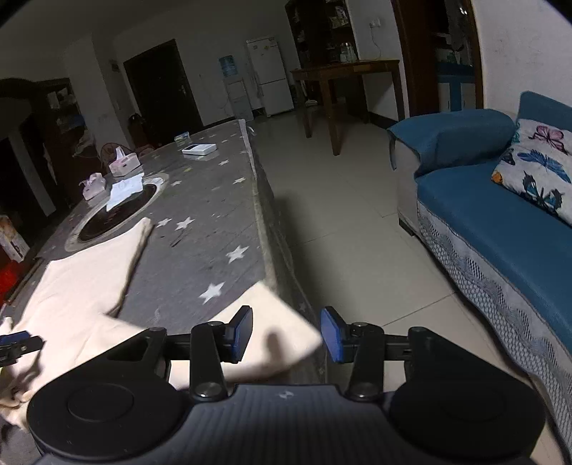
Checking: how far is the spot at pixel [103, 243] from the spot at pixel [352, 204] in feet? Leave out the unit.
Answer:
4.5
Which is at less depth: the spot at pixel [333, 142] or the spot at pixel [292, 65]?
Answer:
spot at pixel [333, 142]
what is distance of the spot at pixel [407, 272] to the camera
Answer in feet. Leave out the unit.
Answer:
3.4
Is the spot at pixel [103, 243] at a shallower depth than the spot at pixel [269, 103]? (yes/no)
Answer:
Yes
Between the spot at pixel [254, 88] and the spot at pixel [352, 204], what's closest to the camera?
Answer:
spot at pixel [352, 204]
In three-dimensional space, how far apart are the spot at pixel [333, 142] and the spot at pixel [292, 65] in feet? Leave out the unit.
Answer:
9.7
